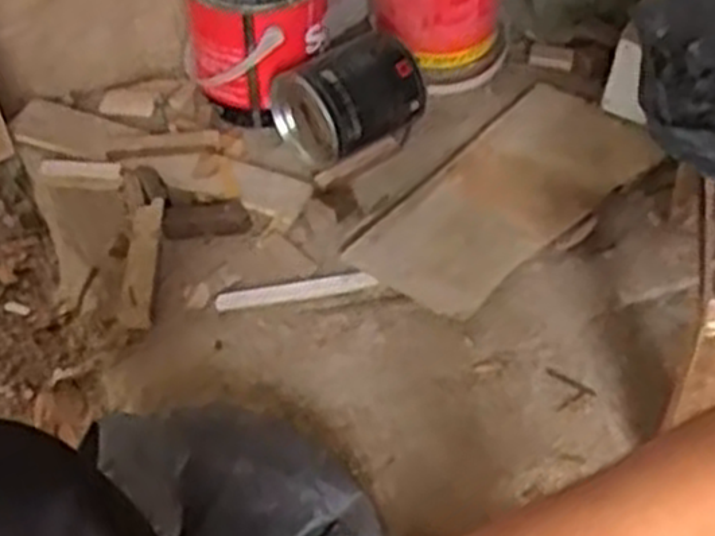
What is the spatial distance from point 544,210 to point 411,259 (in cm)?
14.3

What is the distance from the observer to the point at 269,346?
95.0 centimetres

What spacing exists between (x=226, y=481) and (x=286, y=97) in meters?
0.446

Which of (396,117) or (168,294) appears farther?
(396,117)

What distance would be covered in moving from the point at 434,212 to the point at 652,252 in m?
0.208

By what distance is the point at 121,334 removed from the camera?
37.64 inches

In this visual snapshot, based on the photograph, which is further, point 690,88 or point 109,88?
point 109,88

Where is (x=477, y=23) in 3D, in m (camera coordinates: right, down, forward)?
(0.139, -0.283, 1.223)

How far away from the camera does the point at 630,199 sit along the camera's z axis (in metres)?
1.071

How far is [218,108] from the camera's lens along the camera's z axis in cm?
115.4

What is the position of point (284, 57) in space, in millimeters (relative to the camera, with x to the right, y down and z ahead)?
(-76, -219, 1093)

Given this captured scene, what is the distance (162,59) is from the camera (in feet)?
3.928

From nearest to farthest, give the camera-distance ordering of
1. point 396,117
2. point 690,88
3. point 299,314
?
1. point 690,88
2. point 299,314
3. point 396,117

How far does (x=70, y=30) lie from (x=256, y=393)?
0.489 metres

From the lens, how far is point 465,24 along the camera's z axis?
120.6 centimetres

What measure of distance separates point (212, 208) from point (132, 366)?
0.611 ft

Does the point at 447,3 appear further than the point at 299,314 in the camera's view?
Yes

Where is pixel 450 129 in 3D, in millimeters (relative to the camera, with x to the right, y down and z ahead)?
(99, -148, 1138)

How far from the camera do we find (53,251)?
3.481 feet

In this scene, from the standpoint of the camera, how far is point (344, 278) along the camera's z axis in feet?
3.284

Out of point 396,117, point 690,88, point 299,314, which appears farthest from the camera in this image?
point 396,117

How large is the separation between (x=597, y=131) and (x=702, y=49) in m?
0.340

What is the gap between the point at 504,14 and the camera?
4.095 ft
